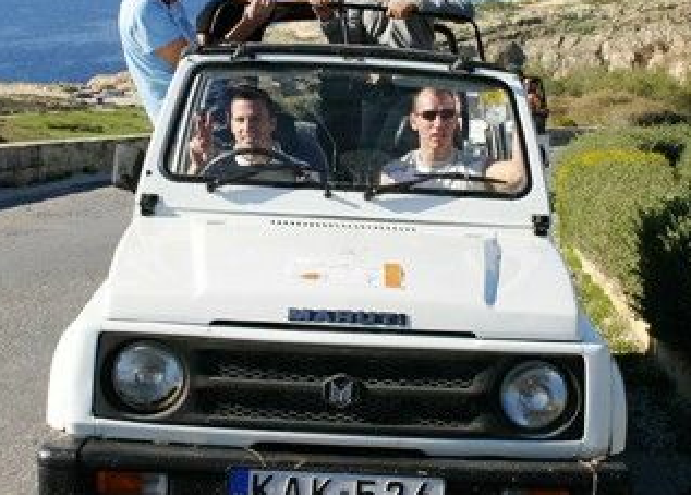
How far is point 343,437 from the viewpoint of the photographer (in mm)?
4759

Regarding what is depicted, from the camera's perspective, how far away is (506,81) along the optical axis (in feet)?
20.5

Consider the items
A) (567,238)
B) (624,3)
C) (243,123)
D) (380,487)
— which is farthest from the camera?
(624,3)

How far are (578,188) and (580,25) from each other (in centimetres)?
5031

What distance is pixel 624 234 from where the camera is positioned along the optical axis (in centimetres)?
1002

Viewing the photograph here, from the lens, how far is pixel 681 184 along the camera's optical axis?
11.4 metres

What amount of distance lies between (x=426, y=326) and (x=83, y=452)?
1098 mm

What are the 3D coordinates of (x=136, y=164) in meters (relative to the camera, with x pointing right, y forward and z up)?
(-0.82, 6.03, 0.32)

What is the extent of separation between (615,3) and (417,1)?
68.9 m

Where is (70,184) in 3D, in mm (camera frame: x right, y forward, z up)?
(-3987, 22546, 924)

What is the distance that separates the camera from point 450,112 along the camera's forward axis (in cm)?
610

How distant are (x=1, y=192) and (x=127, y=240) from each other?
15768 mm

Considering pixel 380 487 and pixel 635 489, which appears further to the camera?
pixel 635 489

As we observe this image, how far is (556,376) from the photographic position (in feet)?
15.8

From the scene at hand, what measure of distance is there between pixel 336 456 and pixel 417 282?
621 millimetres

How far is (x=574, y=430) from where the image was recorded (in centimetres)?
478

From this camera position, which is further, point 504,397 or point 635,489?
point 635,489

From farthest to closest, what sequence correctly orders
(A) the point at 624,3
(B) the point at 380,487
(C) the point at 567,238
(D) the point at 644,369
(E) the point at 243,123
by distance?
(A) the point at 624,3 → (C) the point at 567,238 → (D) the point at 644,369 → (E) the point at 243,123 → (B) the point at 380,487

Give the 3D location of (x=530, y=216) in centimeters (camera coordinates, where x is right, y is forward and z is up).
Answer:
(70, 578, 11)

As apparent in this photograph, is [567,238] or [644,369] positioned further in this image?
[567,238]

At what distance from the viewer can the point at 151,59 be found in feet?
24.3

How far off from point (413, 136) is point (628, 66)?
45.9 metres

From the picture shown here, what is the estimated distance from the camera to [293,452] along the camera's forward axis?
15.6 feet
